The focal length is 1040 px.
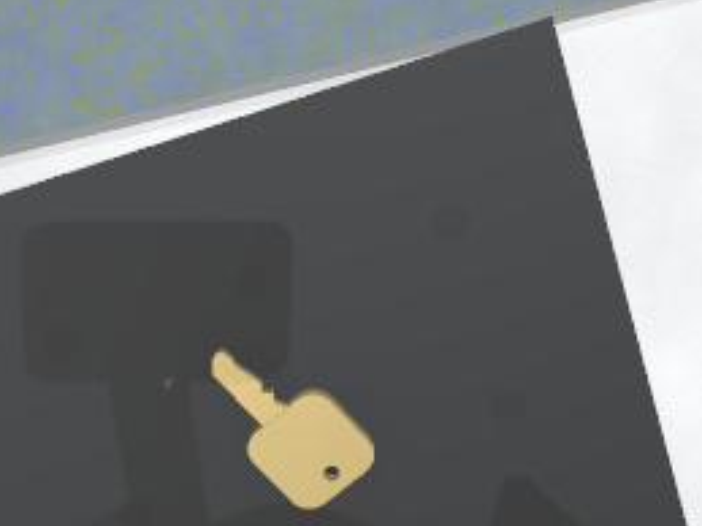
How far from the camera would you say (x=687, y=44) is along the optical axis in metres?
0.219

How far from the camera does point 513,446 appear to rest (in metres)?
0.247

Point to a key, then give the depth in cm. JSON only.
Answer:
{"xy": [299, 437], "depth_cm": 24.4}

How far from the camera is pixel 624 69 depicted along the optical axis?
22.1 cm

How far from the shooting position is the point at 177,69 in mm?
1138

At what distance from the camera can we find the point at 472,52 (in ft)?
0.722
